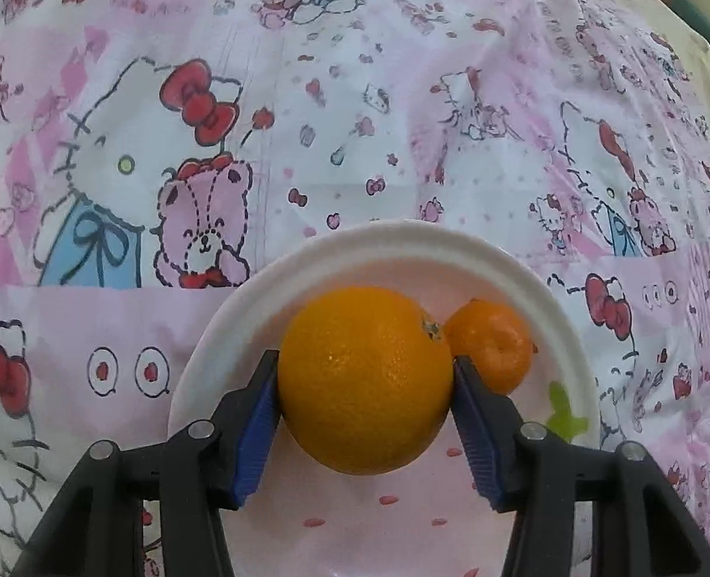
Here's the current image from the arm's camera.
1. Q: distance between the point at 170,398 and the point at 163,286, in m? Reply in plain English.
As the crow flies, the point at 170,398 to the point at 163,286 is 0.043 m.
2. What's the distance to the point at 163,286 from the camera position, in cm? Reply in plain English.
The camera is separated from the point at 163,286 by 12.7 cm.
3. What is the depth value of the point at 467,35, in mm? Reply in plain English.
The distance from the camera to the point at 467,35 is 216 mm.
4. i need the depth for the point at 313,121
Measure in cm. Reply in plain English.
Looking through the camera, the point at 313,121 is about 15.8 cm away.
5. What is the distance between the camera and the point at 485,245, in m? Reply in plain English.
The distance between the lens and the point at 485,245 is 0.157 m.
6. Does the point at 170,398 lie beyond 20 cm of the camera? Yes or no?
no
